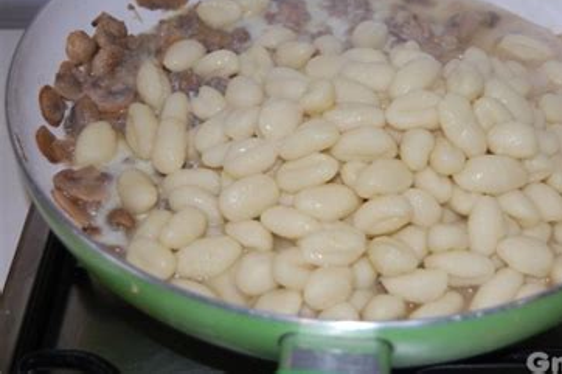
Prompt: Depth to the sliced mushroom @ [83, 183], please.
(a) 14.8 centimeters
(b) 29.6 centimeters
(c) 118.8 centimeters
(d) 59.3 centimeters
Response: (d) 59.3 centimeters

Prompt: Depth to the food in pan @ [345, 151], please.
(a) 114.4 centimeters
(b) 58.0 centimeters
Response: (b) 58.0 centimeters

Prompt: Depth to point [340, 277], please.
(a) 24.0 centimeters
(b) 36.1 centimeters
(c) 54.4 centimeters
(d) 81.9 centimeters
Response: (c) 54.4 centimeters

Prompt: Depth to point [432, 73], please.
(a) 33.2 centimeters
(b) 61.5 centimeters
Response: (b) 61.5 centimeters

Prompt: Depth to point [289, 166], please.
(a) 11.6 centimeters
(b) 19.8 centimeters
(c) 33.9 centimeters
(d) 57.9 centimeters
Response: (d) 57.9 centimeters

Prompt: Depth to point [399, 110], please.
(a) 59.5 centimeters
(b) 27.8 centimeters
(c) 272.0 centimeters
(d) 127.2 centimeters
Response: (a) 59.5 centimeters

